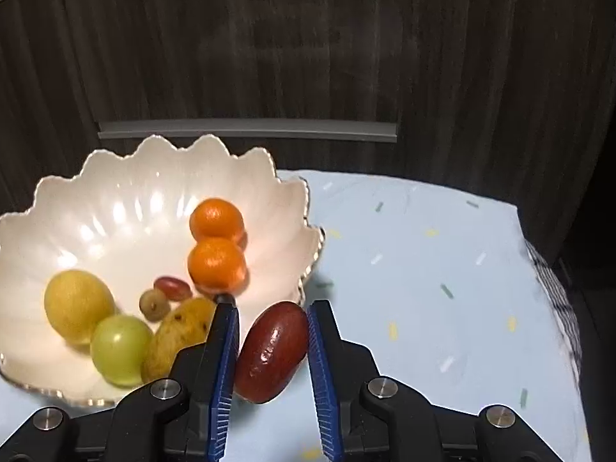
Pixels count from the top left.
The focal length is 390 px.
Rotate the picture 90 degrees anticlockwise: which edge, bottom or top, is the light blue cloth at (x=426, y=273) now closer to?
Top.
Which direction, right or left, would a camera pan that heads toward the light blue cloth at (x=426, y=273)?
Right.
